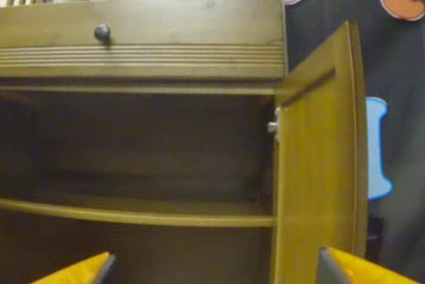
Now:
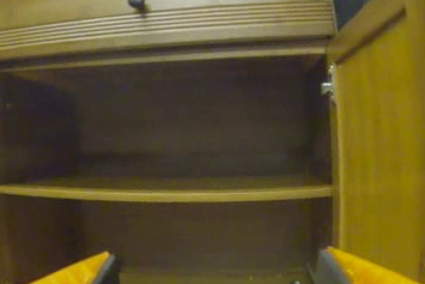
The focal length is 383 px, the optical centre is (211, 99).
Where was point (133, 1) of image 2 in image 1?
[99, 34]
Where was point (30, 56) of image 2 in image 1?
[1, 77]
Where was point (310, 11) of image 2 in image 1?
[263, 54]
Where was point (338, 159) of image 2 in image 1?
[278, 194]
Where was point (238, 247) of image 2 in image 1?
[187, 268]
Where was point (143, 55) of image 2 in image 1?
[106, 85]
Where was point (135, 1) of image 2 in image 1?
[101, 34]
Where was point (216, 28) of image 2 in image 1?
[173, 64]
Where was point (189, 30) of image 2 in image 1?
[149, 65]
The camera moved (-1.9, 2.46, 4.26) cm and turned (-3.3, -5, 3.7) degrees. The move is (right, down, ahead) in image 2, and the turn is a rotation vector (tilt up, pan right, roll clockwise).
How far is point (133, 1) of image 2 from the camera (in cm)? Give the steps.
In image 1: (99, 34)
Lens distortion: too large to triangulate
Estimated depth ≈ 54.6 cm
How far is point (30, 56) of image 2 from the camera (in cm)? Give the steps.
In image 1: (1, 77)
Lens distortion: too large to triangulate
Estimated depth ≈ 56.1 cm
